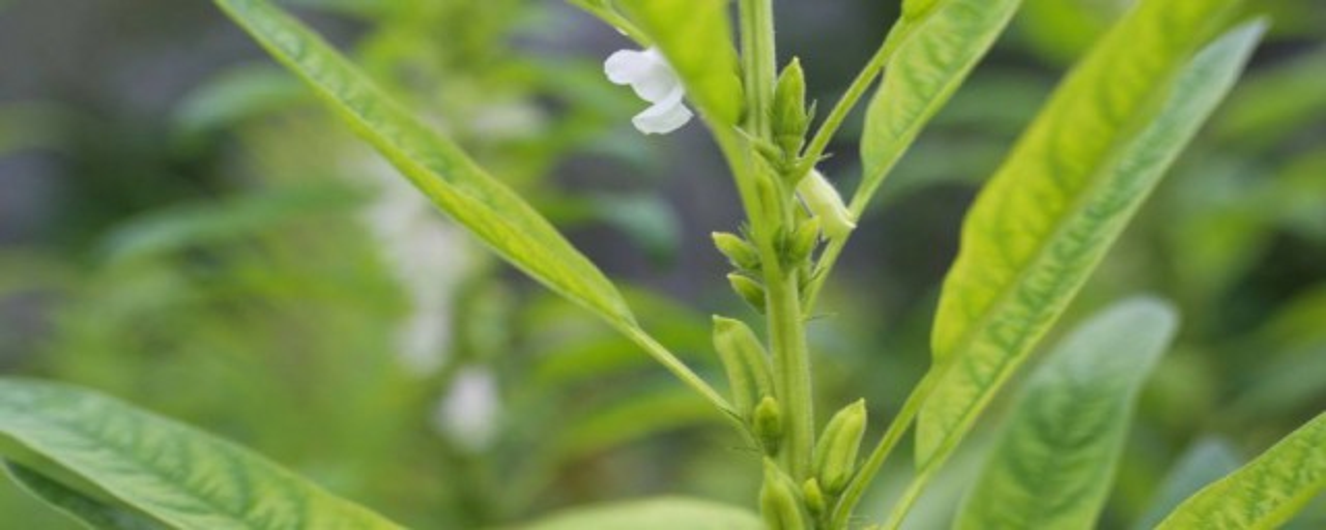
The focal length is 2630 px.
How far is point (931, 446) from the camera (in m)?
0.584
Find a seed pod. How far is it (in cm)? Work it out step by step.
Position in the image: (790, 110)
Edges: (788, 156), (792, 59)
Size in the image = √((792 - 788)² + (156 - 59)²) = 97 px
Actual size ≈ 2.0 cm
Distance = focal length · actual size / size in the image = 2630 · 2.0 / 97 = 54.2 cm
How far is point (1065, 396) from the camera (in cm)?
64.2
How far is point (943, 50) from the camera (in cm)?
56.4
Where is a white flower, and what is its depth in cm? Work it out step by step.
Position in the image: (651, 90)
Edges: (622, 50), (678, 127)
Size in the image = √((678 - 622)² + (127 - 50)²) = 95 px
Actual size ≈ 2.1 cm
Distance = focal length · actual size / size in the image = 2630 · 2.1 / 95 = 58.1 cm
